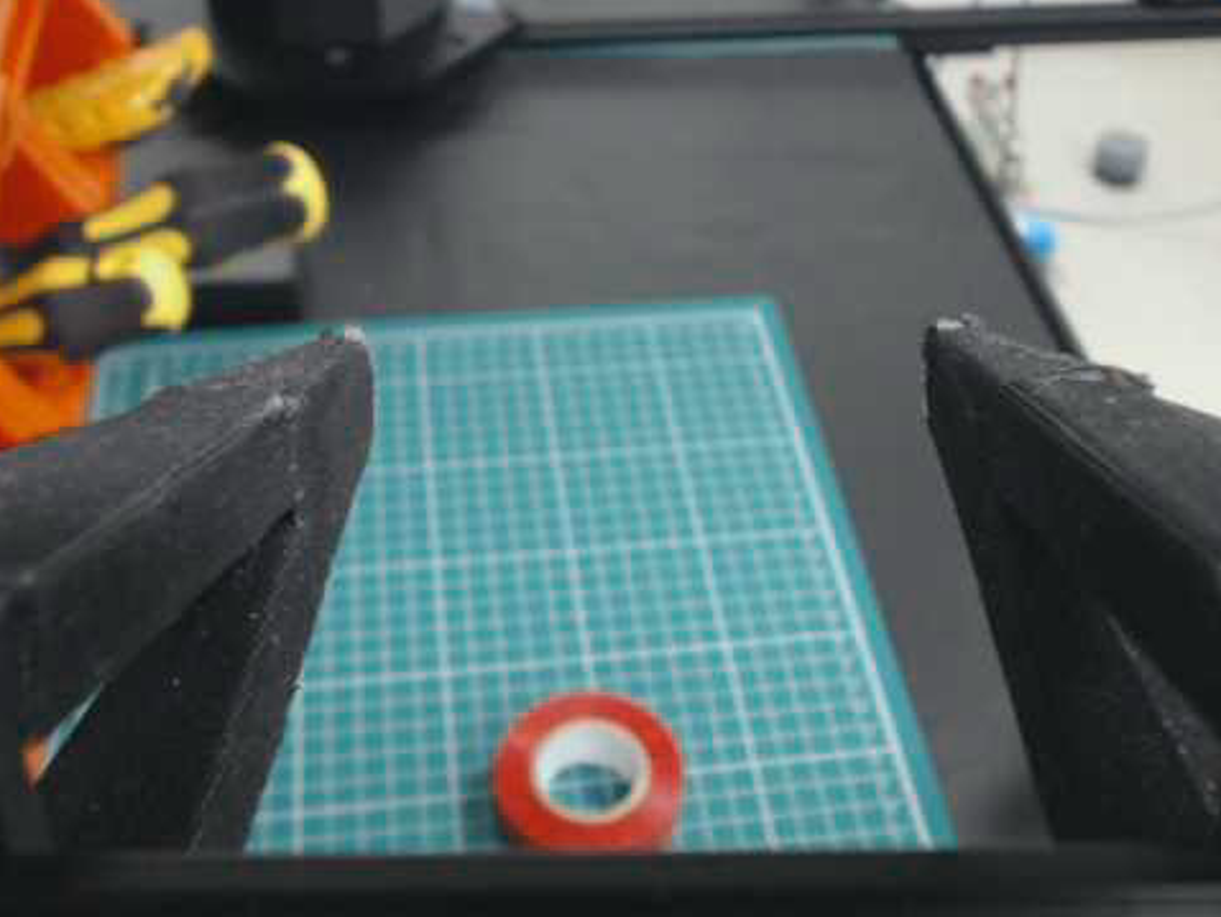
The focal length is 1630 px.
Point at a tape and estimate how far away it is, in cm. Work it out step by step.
Pixel: (591, 726)
Edge pixels: (494, 772), (683, 772)
Apparent span = 683 − 494 = 189 px
True span ≈ 6.0 cm
Depth = focal length × true span / apparent span = 1630 × 6.0 / 189 = 51.7 cm
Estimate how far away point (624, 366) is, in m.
0.693
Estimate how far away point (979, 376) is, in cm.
14.4
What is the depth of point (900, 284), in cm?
75.3
